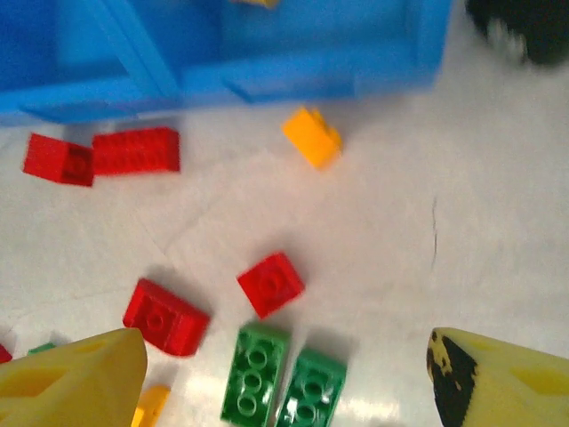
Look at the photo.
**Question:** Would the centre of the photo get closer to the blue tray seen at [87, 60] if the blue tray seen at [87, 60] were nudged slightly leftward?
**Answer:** No

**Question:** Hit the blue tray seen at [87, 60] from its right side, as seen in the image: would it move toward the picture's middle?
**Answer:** No

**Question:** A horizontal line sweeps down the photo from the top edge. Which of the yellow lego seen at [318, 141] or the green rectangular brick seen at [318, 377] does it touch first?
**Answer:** The yellow lego

